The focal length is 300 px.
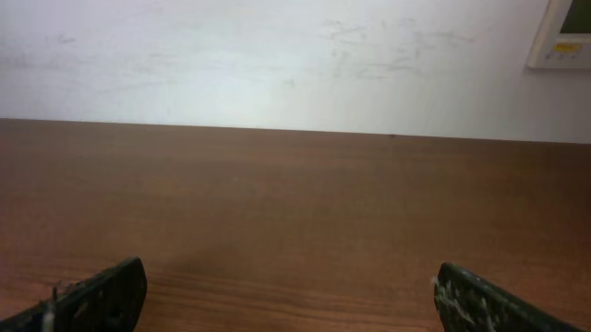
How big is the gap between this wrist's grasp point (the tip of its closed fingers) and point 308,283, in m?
0.223

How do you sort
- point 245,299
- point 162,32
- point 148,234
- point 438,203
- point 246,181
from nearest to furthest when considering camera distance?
point 245,299 → point 148,234 → point 438,203 → point 246,181 → point 162,32

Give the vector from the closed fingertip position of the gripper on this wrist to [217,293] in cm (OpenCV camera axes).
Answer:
(-7.3, 9.0, 19.6)

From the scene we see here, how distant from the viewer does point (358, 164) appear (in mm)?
510

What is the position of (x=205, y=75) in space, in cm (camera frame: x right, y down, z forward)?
(-17.6, -18.2, 60.3)

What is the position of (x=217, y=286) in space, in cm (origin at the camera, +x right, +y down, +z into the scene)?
(-7.5, 12.1, 29.8)

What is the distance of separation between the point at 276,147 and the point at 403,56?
28.6 centimetres

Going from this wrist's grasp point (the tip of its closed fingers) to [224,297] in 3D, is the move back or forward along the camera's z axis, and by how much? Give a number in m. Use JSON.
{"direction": "forward", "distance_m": 0.192}

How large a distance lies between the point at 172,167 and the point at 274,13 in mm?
328

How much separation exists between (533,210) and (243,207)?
0.394 metres

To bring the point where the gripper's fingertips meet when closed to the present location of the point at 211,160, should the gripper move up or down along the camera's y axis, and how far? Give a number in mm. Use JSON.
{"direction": "up", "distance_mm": 43}

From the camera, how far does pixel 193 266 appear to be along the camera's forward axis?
319mm

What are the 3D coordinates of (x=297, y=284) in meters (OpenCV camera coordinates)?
(0.005, 0.120, 0.300)

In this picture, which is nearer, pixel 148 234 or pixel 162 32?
pixel 148 234

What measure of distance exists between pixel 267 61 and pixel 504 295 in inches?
22.32

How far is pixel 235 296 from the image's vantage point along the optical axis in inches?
11.35

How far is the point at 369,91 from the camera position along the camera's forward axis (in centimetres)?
58.4

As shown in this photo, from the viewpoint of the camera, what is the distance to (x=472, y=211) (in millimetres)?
400

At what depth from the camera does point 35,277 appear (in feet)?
1.010

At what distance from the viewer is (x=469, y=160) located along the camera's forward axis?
0.526 meters

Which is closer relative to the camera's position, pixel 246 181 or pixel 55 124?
pixel 246 181

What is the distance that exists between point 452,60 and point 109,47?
664 mm

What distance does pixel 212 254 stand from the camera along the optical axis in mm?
335

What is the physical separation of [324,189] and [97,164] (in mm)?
392

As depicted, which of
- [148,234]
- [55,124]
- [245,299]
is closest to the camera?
[245,299]

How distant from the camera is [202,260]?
0.327 meters

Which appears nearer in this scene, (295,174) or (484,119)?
(295,174)
